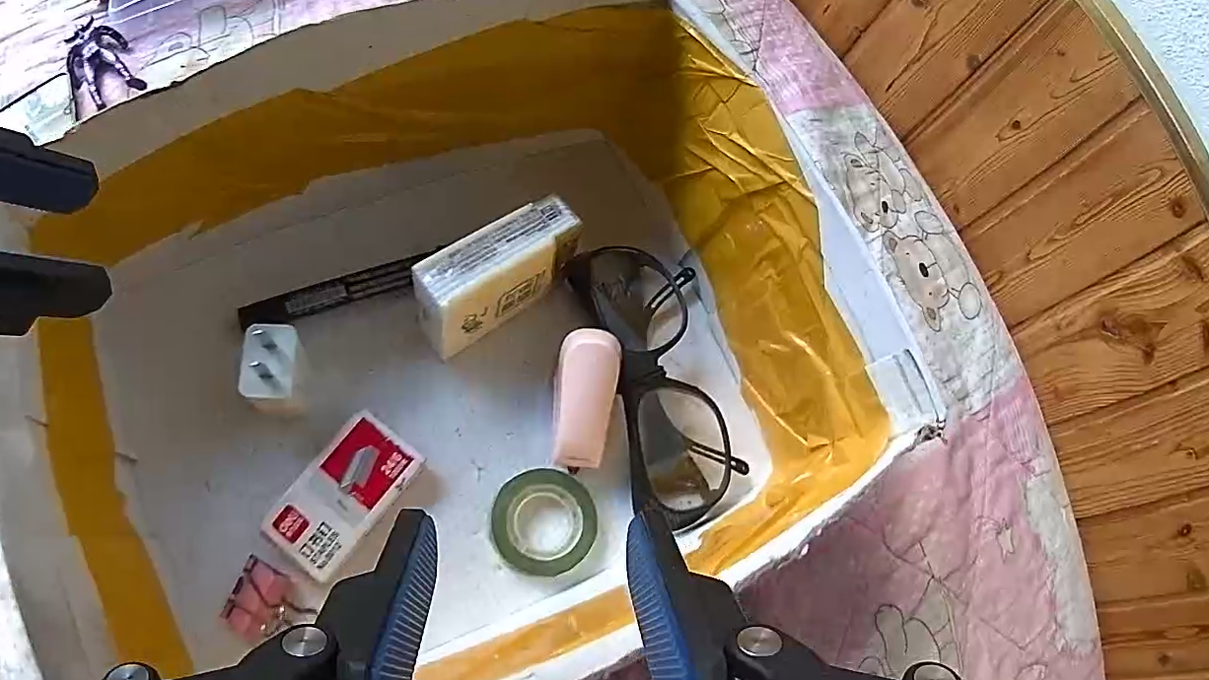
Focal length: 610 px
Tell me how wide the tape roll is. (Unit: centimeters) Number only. 4.7
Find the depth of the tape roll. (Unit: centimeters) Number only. 26.8
